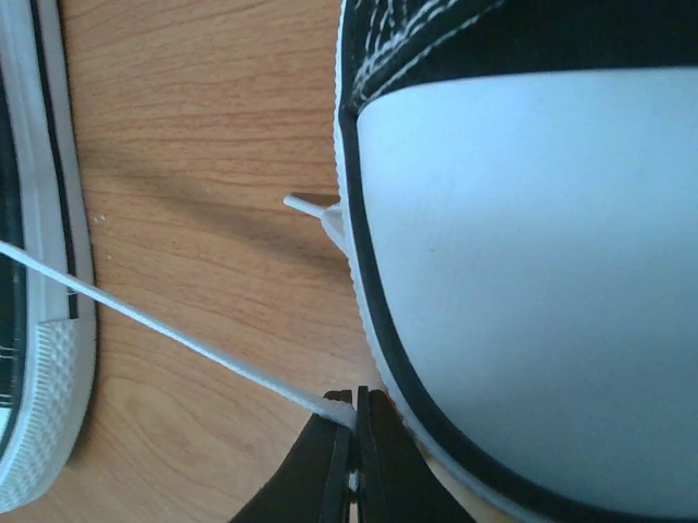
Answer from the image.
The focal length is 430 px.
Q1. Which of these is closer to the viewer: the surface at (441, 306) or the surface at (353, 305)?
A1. The surface at (441, 306)

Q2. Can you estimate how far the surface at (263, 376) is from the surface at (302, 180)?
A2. Approx. 5.3 cm

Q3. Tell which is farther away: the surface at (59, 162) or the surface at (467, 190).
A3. The surface at (59, 162)

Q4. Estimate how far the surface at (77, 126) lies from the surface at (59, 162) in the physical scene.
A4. Approx. 1.9 cm

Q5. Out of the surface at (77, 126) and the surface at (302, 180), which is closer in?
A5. The surface at (302, 180)

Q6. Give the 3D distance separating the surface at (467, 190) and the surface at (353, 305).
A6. Approx. 5.6 cm

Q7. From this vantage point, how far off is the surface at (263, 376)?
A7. Approx. 11.2 cm

